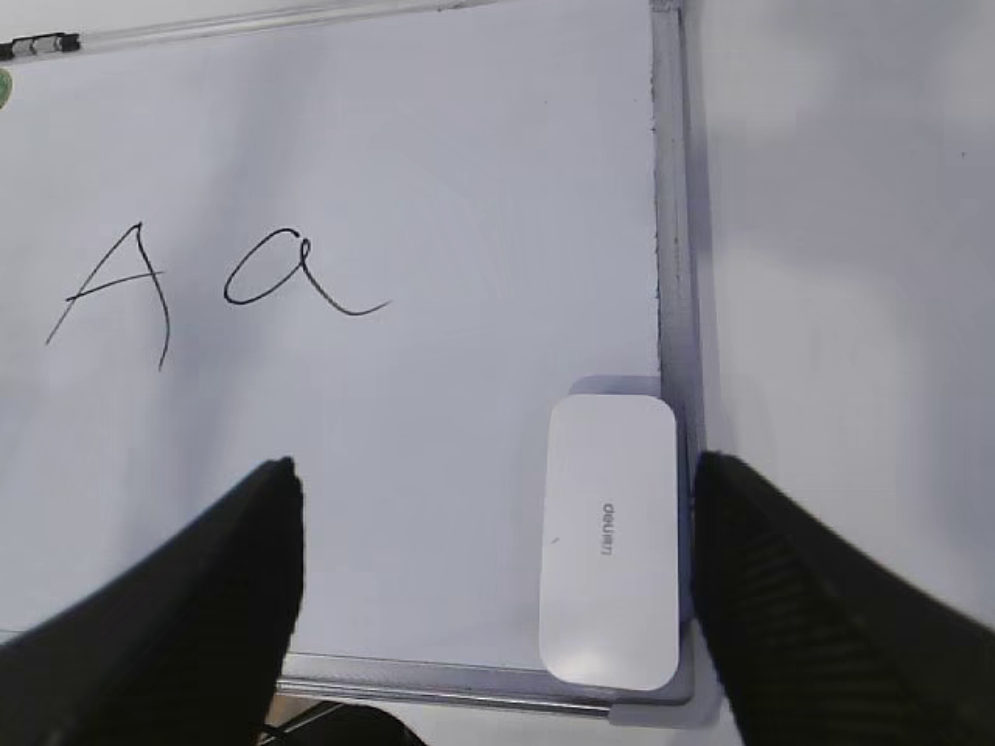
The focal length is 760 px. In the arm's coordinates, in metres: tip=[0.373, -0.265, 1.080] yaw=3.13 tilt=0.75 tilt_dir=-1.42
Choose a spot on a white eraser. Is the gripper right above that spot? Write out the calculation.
White eraser: at (611, 536)
Where the gripper would land: (564, 559)
Error right in the image ≈ 0.022 m
Error up in the image ≈ 0.009 m
Image right, in the arm's axes = (cos(yaw), sin(yaw)) = (cos(3.13), sin(3.13)) = (-1.000, 0.012)
Image up, in the arm's axes = (-sin(yaw), cos(yaw)) = (-0.012, -1.000)
Move = error right × image right + error up × image up = 0.022 × (-1.000, 0.012) + 0.009 × (-0.012, -1.000) = (-0.022, -0.009) m
Goal = tip + move = (0.373, -0.265) + (-0.022, -0.009) = (0.351, -0.274) m
Length of the move = √((-0.022)² + (-0.009)²) = 0.024 m
Lined up (within 0.02 m)? 0.024 ≥ 0.02, so no
